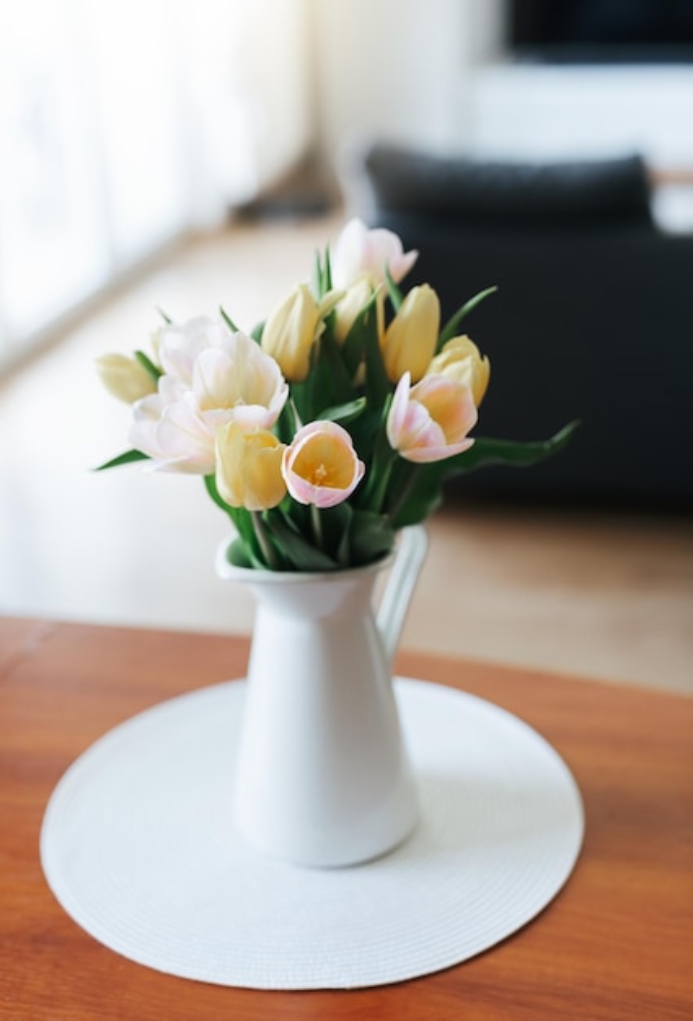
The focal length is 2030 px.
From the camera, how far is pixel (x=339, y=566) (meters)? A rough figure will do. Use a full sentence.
Seen from the camera, pixel (x=339, y=566) lies at a depth of 1.4 m.
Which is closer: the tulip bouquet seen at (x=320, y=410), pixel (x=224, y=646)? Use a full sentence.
Comparing the tulip bouquet seen at (x=320, y=410) with pixel (x=224, y=646), the nearer to the camera is the tulip bouquet seen at (x=320, y=410).
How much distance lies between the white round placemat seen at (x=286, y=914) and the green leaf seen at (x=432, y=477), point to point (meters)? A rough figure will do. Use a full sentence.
The actual distance between the white round placemat seen at (x=286, y=914) and the green leaf seen at (x=432, y=477) is close to 0.3 m.
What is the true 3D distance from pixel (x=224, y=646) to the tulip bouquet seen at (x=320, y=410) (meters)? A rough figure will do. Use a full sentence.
The distance from pixel (x=224, y=646) to the tulip bouquet seen at (x=320, y=410) is 0.4 m.
